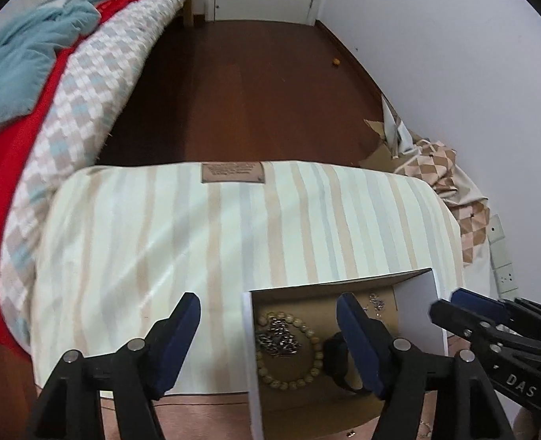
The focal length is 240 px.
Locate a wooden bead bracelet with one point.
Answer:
(311,358)

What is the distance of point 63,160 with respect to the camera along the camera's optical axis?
0.26 meters

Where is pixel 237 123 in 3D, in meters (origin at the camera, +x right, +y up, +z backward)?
(-0.133, 0.399, -0.942)

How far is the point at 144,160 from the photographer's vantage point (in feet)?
2.63

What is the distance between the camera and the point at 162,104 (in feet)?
3.09

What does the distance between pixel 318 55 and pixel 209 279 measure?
167.0 cm

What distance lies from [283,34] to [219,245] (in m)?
1.88

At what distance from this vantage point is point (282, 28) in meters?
1.51

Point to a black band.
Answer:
(334, 363)

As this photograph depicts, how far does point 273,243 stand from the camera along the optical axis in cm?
25.1

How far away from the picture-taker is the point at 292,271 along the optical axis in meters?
0.24

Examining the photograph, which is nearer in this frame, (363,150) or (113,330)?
(113,330)

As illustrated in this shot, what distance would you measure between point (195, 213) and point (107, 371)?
0.666ft

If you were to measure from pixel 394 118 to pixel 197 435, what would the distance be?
97.1 centimetres

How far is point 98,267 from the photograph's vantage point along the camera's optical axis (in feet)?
0.68

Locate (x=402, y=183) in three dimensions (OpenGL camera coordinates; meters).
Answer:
(0.194, 0.056, -0.317)

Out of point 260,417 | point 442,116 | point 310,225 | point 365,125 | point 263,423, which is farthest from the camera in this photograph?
point 365,125

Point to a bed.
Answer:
(47, 93)

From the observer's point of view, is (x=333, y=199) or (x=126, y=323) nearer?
(x=126, y=323)

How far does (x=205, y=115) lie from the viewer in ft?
3.09
